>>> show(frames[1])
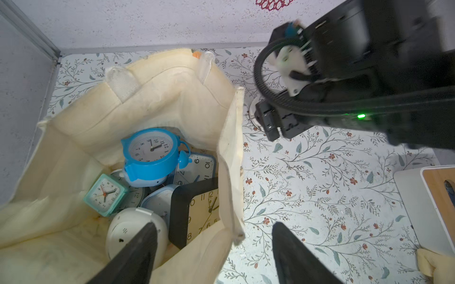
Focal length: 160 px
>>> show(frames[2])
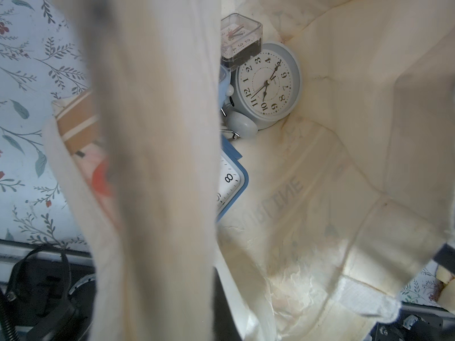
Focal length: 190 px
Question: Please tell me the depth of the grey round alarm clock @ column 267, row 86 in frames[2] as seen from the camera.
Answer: 230 millimeters

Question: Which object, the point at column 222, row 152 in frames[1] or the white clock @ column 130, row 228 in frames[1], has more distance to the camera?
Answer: the white clock @ column 130, row 228 in frames[1]

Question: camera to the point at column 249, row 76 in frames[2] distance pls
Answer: 219 millimeters

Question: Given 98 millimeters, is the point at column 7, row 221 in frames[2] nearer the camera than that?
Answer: no

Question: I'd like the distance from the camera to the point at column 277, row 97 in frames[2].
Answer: 240 millimeters

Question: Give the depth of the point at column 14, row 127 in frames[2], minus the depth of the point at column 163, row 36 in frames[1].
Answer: -314 millimeters

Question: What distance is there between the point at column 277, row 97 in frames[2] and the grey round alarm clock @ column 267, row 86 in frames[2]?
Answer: 19 millimeters

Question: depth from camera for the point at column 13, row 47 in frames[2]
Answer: 206 millimeters

